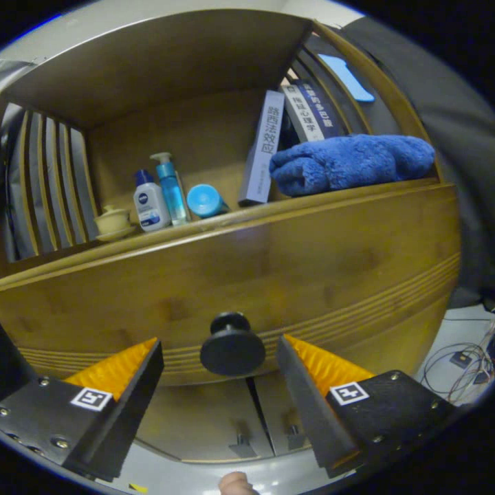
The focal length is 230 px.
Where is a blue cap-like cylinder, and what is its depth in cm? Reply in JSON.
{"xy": [205, 201], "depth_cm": 21.1}
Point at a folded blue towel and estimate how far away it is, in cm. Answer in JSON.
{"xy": [348, 163], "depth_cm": 15.2}
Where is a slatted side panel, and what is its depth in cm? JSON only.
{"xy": [49, 185], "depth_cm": 31.6}
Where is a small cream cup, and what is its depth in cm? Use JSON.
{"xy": [112, 222], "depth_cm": 41.8}
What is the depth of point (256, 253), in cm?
14.9
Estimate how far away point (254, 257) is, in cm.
15.0
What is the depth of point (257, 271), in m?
0.152
